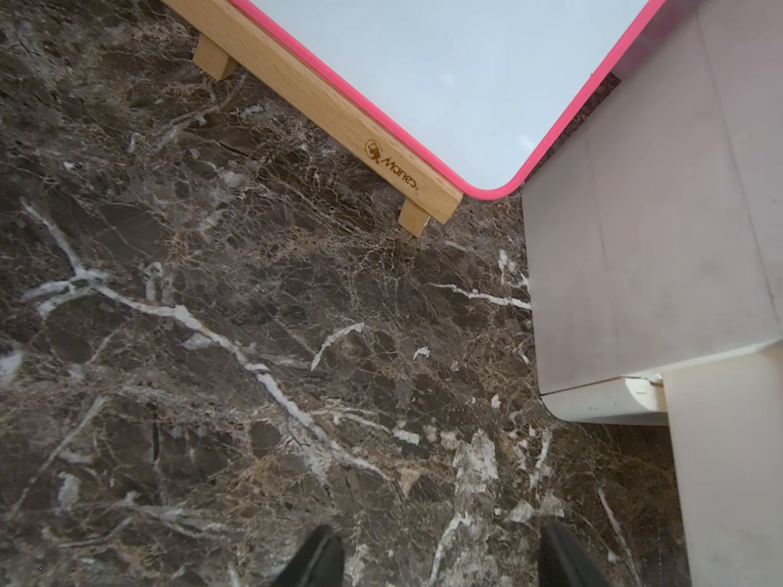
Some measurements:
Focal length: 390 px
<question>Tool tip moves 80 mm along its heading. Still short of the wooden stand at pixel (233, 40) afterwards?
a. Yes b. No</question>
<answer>a</answer>
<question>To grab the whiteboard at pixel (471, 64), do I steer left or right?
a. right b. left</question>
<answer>a</answer>
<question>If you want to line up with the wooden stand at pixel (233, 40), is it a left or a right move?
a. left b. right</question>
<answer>a</answer>
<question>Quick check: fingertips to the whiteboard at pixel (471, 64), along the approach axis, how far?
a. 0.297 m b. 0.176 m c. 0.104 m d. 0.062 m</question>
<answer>b</answer>
